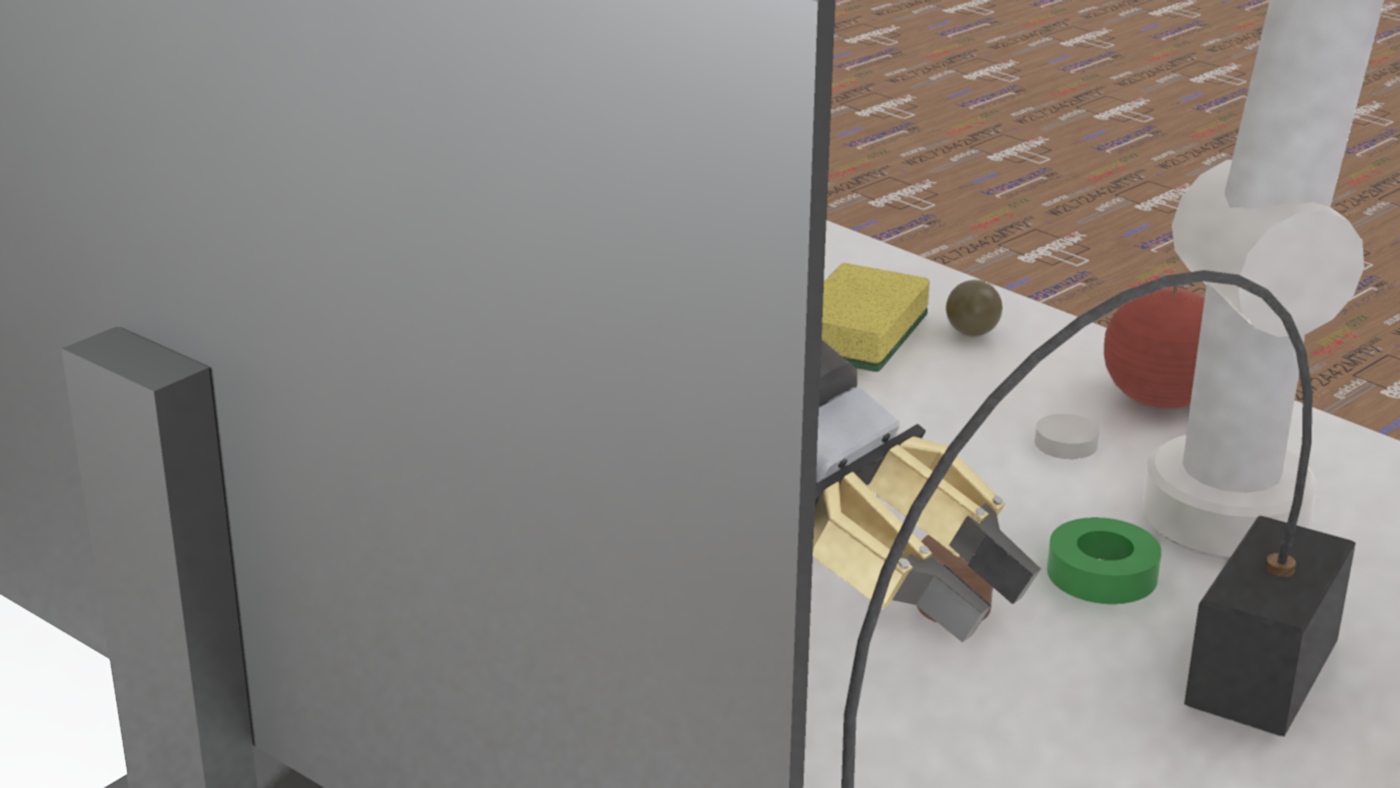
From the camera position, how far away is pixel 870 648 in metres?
1.077

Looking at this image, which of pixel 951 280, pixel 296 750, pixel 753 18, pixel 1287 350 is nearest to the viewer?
pixel 753 18

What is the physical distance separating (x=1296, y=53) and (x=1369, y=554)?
305 millimetres

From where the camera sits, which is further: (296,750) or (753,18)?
(296,750)

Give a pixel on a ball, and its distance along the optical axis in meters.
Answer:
[974,308], 1.393 meters

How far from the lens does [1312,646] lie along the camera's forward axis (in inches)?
39.95

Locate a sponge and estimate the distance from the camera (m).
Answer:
[871, 312], 1.384 m

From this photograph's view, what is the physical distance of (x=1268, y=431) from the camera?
1141 millimetres

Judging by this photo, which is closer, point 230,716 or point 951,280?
point 230,716

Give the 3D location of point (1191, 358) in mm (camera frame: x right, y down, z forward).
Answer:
(311, -22, 1278)

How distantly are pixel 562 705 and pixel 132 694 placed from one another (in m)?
0.230

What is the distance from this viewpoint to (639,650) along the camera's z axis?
25.52 inches

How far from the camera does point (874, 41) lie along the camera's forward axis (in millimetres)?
4050

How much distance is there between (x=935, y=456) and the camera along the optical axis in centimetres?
92.6

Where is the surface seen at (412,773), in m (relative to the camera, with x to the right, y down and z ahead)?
(-0.108, 0.143, 0.759)

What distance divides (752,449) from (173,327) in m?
0.274

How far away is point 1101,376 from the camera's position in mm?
1364

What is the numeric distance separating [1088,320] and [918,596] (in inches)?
6.36

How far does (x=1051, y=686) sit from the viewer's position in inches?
41.24
